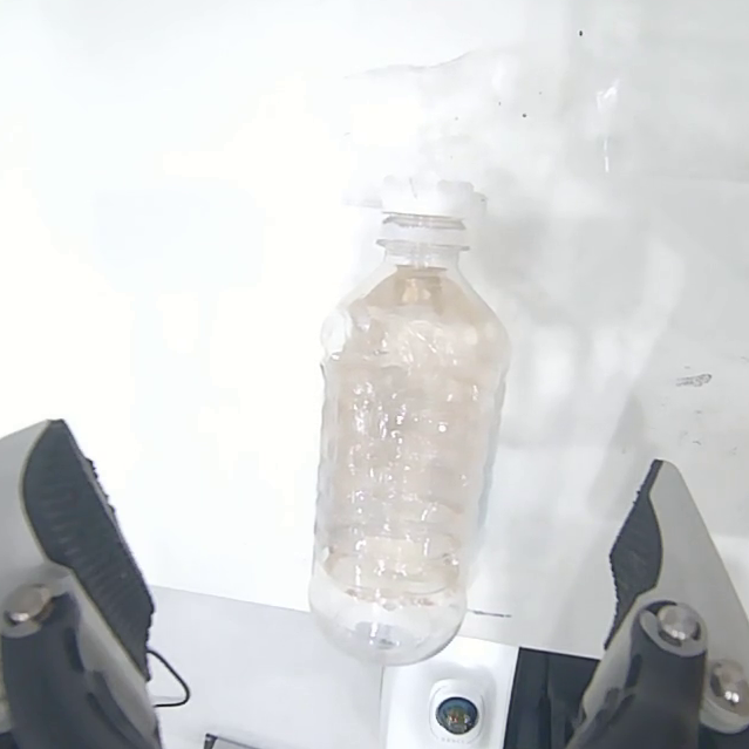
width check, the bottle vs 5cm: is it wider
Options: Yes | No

Yes

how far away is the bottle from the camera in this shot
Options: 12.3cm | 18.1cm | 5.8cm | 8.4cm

18.1cm

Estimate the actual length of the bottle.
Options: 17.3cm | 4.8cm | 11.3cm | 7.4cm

17.3cm

